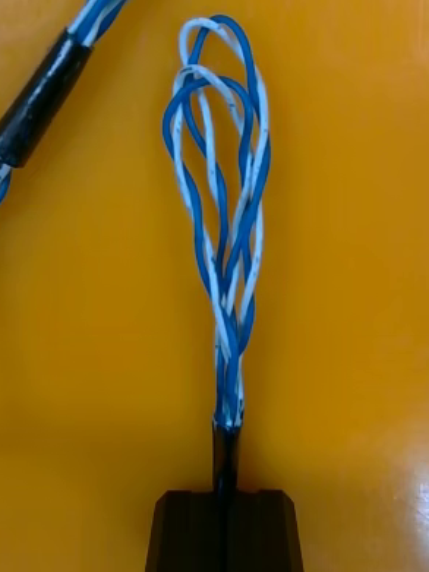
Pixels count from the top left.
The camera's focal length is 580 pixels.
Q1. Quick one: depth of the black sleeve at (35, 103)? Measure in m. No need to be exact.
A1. 0.07

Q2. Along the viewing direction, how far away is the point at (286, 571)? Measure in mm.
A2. 87

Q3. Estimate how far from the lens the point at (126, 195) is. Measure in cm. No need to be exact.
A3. 8

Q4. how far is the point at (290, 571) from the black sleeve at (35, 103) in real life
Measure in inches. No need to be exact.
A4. 3

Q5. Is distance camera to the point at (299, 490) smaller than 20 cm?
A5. yes

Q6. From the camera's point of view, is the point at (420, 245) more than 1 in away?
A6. yes

